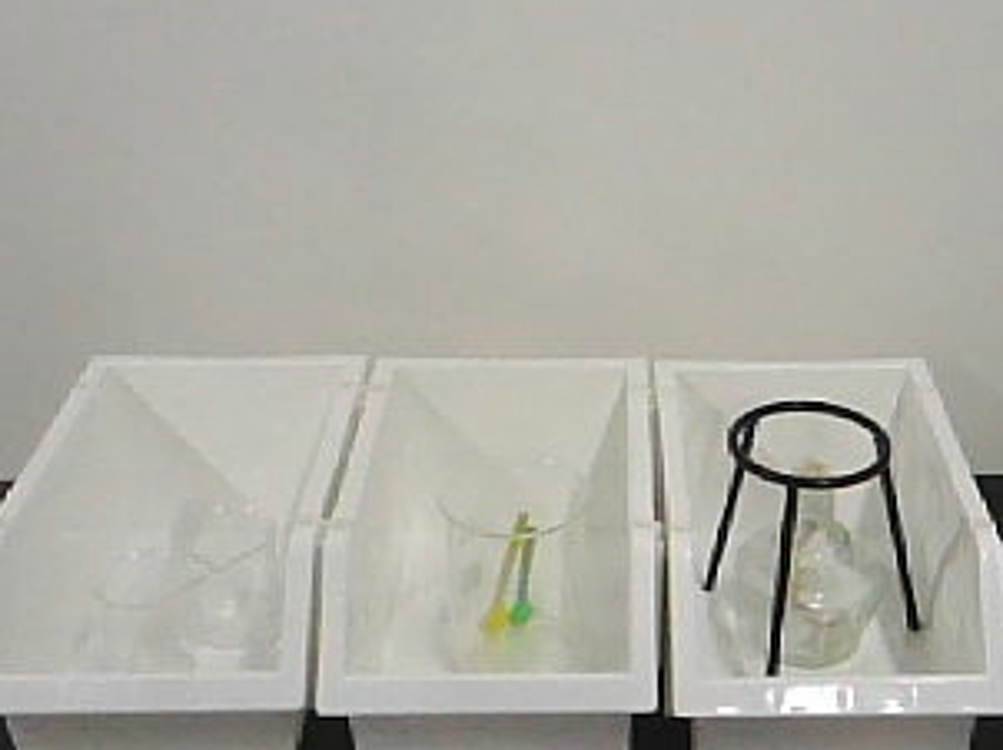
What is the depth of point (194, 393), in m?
0.921
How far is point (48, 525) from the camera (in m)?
0.806
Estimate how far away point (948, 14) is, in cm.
90.4
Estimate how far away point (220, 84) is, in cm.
91.4
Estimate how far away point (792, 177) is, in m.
0.943
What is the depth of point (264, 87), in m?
0.913
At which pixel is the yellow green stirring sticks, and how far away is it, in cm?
(513, 605), 85.8 cm
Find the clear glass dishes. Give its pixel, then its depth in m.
(207, 599), 0.877 m
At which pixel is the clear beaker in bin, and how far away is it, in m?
(506, 605), 0.859 m
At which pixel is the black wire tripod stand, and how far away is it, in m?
(742, 459), 0.933 m
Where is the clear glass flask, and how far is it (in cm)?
(825, 562), 85.0 cm
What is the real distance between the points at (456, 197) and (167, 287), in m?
0.181
